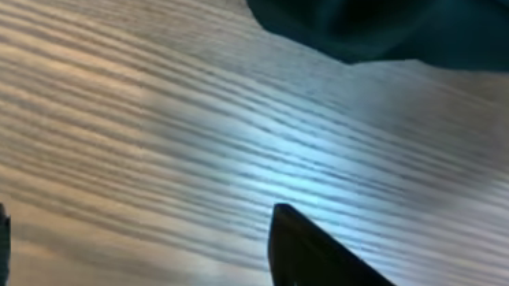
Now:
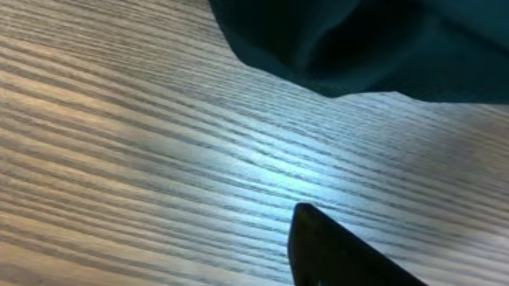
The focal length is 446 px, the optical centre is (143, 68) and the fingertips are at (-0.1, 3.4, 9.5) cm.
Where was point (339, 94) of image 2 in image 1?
[357, 60]
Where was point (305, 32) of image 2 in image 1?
out of view
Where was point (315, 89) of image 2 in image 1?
[333, 55]
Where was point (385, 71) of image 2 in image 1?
[404, 34]
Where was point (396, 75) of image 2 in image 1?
[415, 39]
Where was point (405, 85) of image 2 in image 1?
[425, 52]
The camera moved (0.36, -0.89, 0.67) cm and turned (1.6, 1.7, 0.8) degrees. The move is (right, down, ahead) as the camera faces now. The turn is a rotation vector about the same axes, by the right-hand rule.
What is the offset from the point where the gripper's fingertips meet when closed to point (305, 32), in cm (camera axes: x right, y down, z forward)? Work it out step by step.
Match in image 1: out of view, so can't triangulate
Estimated depth ≈ 15.9 cm
Right of the camera = (x - centre x) * depth / focal length = (305 - 143) * 15.9 / 446 = 5.8 cm
Down from the camera = (y - centre y) * depth / focal length = (32 - 68) * 15.9 / 446 = -1.3 cm
From the fingertips = (right, down, depth) - fingertips = (5.8, -1.3, 15.9) - (-0.1, 3.4, 9.5) = (5.9, -4.7, 6.4) cm
If I closed now, would that point be between the fingertips? no
